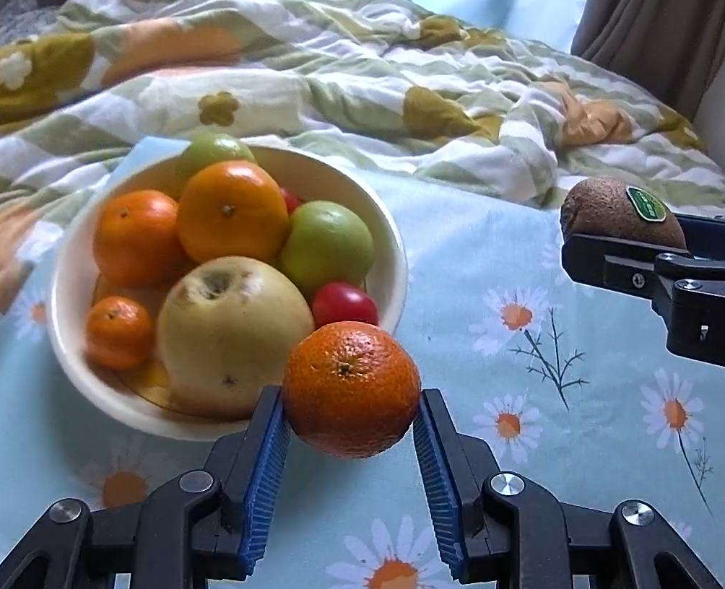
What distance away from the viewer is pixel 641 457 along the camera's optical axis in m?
0.22

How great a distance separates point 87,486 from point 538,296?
28.9cm

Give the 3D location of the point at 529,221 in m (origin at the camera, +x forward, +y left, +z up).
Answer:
(0.322, -0.128, 0.056)

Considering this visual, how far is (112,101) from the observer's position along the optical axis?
598mm

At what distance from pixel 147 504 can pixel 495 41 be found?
45.17 inches

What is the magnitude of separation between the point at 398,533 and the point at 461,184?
439 millimetres

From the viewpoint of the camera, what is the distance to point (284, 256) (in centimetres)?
22.0

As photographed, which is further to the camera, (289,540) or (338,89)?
(338,89)

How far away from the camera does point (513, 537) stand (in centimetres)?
6.6

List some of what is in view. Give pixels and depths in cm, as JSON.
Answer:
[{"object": "brown kiwi", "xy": [609, 214], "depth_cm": 15.0}, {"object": "mandarin", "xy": [350, 390], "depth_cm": 10.5}, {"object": "red tomato", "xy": [344, 303], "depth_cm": 20.0}, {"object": "table", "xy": [572, 421], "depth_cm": 22.7}]

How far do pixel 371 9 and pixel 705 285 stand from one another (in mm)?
1112

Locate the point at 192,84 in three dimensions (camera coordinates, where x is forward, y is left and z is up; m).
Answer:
(0.637, 0.279, 0.345)

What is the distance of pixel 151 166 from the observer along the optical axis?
0.26 m

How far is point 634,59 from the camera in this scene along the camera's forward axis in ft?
3.50

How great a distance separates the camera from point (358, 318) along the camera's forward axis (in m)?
0.20

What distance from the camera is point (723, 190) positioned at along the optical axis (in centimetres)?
68.1

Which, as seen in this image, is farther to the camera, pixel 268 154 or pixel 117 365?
pixel 268 154

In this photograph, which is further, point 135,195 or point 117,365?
point 135,195
